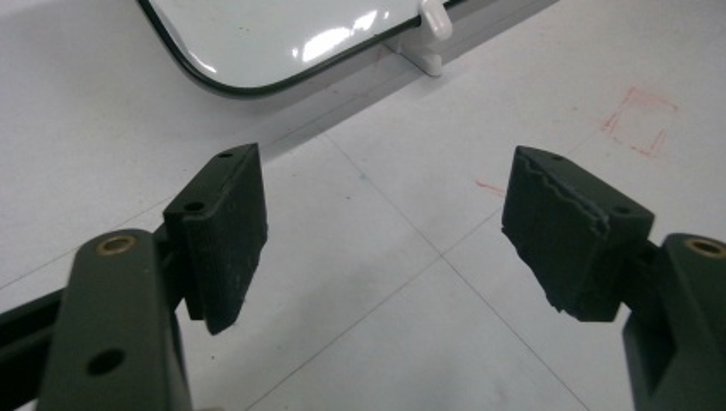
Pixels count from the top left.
The z-distance from the camera to pixel (543, 235) is 9 centimeters.
The z-distance from the camera to pixel (271, 79) is 16 centimeters.
The z-distance from the camera to pixel (439, 93) is 20 centimeters.
The z-distance from the camera to pixel (651, 192) is 17 centimeters.
The z-distance from the camera to pixel (720, 201) is 17 centimeters.
The z-distance from the camera to pixel (269, 26) is 15 centimeters.
Pixel (644, 86) lies at roughly 21 centimeters from the camera.
The actual distance between pixel (439, 93) and pixel (543, 235) is close to 13 centimeters.
